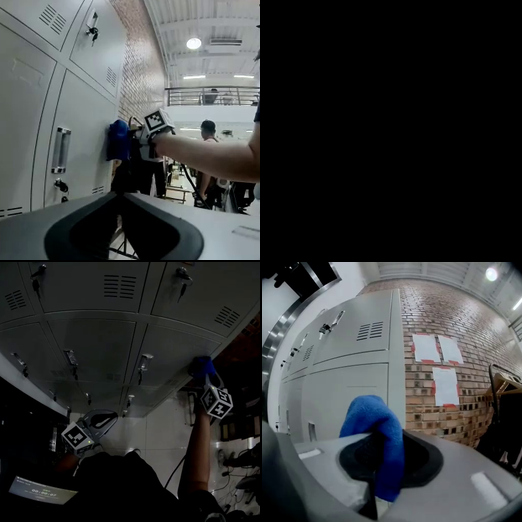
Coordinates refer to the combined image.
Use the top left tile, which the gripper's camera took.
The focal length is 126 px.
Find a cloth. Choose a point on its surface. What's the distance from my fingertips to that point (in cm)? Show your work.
Where the fingertips would meet: pixel (129, 191), depth ≈ 11.0 cm
Cloth: pixel (118, 140), depth ≈ 43.1 cm
Forward = object depth − fingertip depth = 43.1 − 11.0 = 32.1 cm
Right of the fingertips ≈ -1.4 cm
Down from the fingertips ≈ -2.8 cm
Total distance = √(forward² + right² + down²) = √(32.1² + (-1.4)² + (-2.8)²) = 32.3 cm
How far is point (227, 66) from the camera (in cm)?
361.2
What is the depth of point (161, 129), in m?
0.376
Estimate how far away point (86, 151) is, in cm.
35.2
